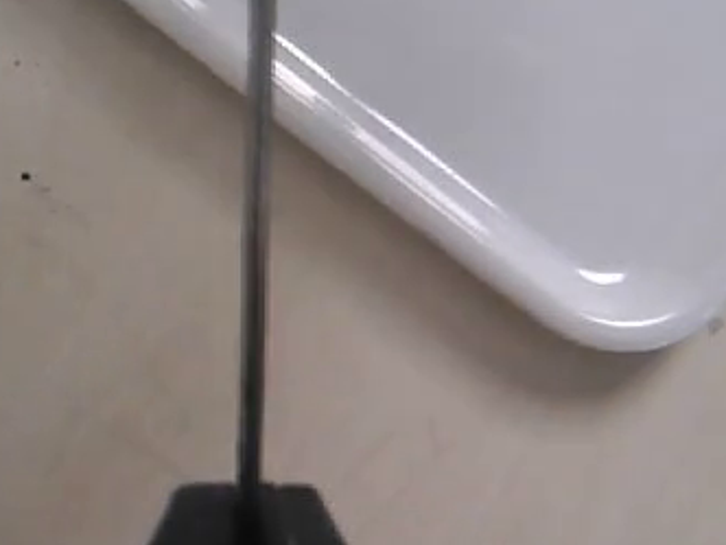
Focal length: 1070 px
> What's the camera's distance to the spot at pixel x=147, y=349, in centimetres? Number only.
21.6
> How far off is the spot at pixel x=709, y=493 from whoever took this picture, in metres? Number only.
0.248
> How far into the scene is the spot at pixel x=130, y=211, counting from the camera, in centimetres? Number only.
21.9
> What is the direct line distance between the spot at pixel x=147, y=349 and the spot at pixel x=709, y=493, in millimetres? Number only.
127
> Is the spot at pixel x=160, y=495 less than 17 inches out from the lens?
Yep
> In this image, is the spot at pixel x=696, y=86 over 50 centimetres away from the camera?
Nope
